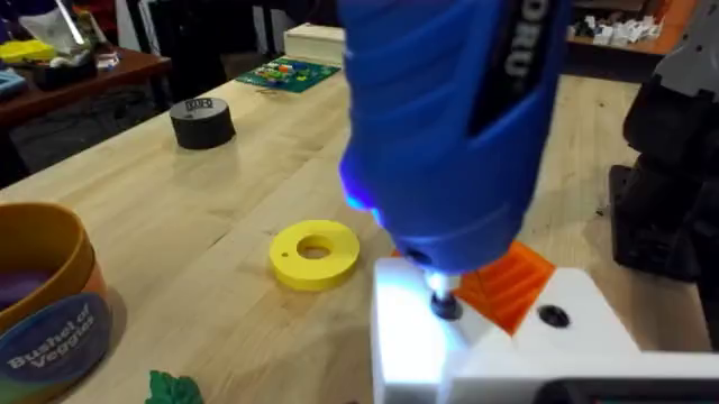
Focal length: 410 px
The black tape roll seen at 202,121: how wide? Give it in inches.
3 in

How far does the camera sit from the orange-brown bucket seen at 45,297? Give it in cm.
26 cm

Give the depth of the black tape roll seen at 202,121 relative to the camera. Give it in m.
0.59 m

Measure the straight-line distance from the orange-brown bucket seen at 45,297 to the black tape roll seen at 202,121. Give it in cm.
38 cm

